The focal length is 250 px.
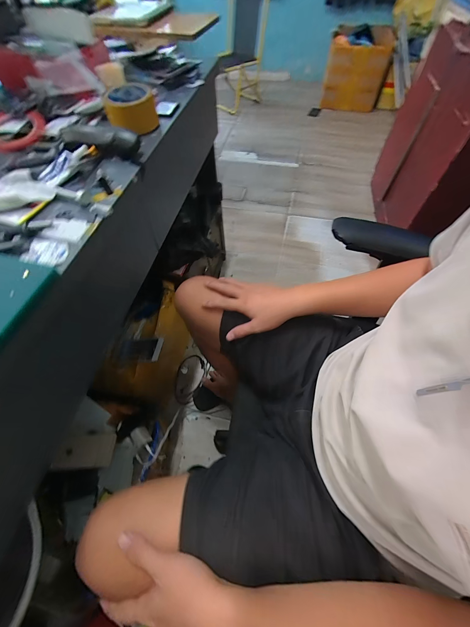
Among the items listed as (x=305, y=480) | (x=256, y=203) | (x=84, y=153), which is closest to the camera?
(x=305, y=480)

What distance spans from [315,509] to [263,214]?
142.6cm

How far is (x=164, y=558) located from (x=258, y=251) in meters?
1.216

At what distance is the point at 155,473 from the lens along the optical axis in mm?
771

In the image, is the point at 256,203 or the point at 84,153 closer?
the point at 84,153

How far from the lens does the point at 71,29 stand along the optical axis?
546mm

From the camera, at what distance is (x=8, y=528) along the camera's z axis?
1.794 ft

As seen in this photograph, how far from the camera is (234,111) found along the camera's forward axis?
2.256 m

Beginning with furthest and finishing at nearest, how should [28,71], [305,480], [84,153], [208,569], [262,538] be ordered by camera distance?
[28,71], [84,153], [305,480], [262,538], [208,569]

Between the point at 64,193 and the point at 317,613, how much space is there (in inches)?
24.43

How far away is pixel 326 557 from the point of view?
0.311m

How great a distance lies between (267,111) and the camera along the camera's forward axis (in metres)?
2.292

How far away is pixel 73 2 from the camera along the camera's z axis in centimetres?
111.8

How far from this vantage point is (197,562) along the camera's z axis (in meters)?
0.298

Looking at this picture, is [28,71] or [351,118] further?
[351,118]

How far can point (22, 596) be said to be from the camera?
0.502m

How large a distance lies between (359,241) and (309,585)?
20.02 inches

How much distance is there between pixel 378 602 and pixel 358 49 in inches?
114.24

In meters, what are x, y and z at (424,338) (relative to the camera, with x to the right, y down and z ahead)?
(0.181, 0.024, 0.235)

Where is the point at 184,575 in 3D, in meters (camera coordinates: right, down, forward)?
(-0.058, 0.303, 0.284)

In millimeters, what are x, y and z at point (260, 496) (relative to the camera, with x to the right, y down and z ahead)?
(37, 264, 354)

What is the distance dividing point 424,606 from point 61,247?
58.4 cm

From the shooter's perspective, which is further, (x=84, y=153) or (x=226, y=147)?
(x=226, y=147)
